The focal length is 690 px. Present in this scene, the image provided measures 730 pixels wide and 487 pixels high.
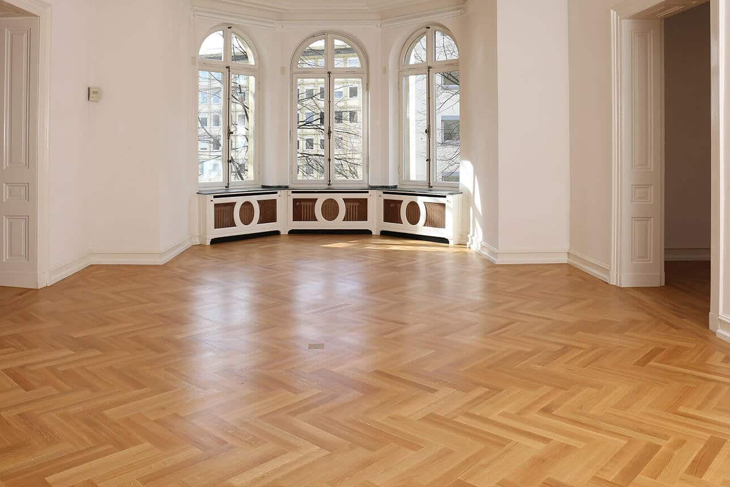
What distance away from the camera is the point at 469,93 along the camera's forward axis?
9.50 metres

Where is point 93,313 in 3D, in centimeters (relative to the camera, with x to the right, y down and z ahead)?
(-206, 53, 518)

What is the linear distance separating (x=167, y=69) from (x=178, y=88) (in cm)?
60

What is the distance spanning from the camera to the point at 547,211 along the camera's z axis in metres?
7.85

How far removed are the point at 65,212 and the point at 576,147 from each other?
17.6 feet

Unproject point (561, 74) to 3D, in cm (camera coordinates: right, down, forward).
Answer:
(217, -187, 768)

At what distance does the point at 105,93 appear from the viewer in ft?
24.4

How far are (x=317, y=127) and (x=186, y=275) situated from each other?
4730 millimetres

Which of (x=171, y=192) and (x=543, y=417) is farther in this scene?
(x=171, y=192)

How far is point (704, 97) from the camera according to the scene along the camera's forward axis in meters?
7.95

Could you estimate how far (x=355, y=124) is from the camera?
11.0m

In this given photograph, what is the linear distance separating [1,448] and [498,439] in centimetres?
201

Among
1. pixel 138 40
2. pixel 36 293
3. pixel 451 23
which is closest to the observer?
pixel 36 293

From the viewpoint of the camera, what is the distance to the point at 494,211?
8.06 m

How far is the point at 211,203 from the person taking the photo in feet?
30.9

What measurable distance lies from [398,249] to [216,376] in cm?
556

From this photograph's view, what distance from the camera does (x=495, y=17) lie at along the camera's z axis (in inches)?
303

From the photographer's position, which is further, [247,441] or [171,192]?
[171,192]

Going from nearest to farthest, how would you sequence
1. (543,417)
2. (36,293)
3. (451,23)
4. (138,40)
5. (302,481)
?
(302,481) < (543,417) < (36,293) < (138,40) < (451,23)

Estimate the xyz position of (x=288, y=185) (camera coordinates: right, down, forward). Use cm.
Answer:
(-122, -94, 1104)

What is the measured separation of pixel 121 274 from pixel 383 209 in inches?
190

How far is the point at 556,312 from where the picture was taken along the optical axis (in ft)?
17.6

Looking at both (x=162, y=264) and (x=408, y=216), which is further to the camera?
(x=408, y=216)
